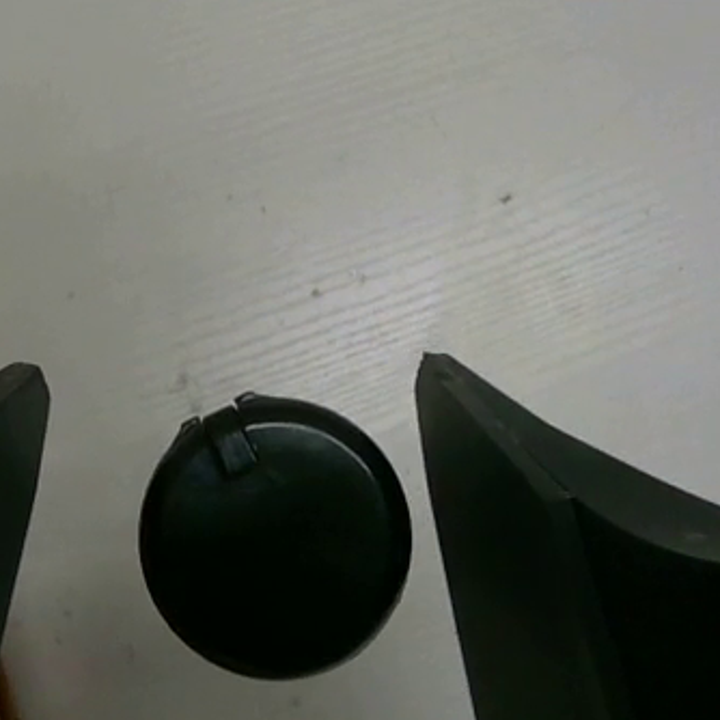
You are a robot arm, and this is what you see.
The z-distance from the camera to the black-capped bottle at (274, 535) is 0.125 m.
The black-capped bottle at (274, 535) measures 0.041 m across.
